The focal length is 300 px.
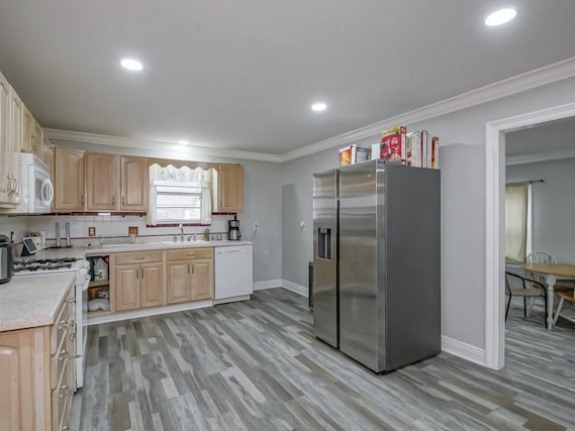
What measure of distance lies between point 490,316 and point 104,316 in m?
4.34

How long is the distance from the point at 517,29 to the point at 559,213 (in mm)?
4324

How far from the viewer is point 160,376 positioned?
2619mm

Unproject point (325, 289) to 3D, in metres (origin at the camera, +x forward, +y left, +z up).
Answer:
(3.24, -0.41, -0.79)

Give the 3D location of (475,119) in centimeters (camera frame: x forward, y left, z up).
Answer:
(283, -174, 89)

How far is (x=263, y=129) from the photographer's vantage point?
13.2 ft

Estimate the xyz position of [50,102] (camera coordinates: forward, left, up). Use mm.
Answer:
(3026, 2364, 1126)

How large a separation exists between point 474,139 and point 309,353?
2597 mm

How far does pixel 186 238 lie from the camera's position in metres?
4.99

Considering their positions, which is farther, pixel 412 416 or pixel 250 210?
pixel 250 210

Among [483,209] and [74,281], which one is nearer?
[74,281]

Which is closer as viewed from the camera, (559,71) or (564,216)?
(559,71)

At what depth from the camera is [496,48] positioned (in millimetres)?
2054

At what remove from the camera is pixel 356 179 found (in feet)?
9.32

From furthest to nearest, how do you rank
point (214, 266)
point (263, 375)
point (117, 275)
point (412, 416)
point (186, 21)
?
point (214, 266), point (117, 275), point (263, 375), point (412, 416), point (186, 21)

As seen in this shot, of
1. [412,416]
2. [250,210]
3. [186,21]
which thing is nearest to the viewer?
[186,21]

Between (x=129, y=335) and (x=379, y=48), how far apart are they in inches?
149

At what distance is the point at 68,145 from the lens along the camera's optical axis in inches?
164

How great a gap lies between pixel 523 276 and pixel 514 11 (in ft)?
16.3

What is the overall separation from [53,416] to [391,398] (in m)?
2.12

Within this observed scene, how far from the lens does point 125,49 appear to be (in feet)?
6.78

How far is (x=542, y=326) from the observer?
12.7ft

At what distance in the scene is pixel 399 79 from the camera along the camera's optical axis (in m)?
2.53
